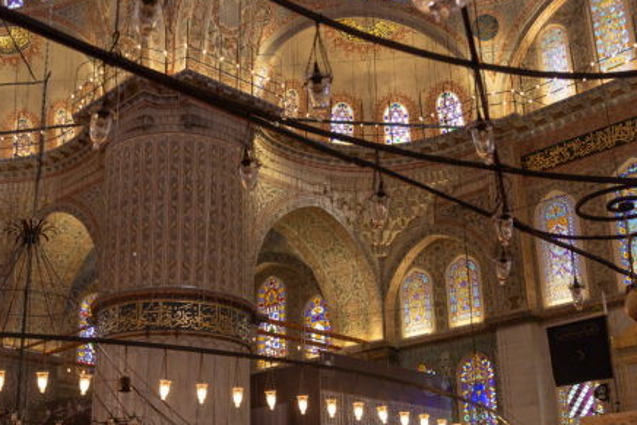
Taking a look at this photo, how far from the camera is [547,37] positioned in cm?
1981

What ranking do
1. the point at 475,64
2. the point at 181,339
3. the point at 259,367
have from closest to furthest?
the point at 475,64 < the point at 181,339 < the point at 259,367

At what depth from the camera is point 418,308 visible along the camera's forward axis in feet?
68.4

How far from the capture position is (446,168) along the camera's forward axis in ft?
68.7

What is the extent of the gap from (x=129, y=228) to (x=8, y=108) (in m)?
7.35

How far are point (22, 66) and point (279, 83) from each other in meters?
6.57

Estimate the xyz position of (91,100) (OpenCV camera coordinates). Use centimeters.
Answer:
(-465, -230, 1869)

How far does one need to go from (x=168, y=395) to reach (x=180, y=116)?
5034mm

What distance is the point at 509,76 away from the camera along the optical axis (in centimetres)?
2006

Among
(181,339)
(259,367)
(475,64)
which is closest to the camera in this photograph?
(475,64)

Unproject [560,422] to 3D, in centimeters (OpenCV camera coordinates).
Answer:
(449, 394, 1773)

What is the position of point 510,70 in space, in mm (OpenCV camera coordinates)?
(1001, -743, 4976)

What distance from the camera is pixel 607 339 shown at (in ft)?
56.4

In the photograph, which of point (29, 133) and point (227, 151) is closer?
point (227, 151)

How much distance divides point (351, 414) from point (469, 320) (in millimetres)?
3796

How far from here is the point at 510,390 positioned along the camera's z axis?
18.1m

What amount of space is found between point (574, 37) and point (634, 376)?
688 centimetres

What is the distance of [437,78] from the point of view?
71.1 ft

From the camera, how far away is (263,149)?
19.3 metres

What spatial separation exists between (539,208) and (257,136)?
5880 millimetres

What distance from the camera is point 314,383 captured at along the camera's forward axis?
17.0m

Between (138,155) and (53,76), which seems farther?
(53,76)
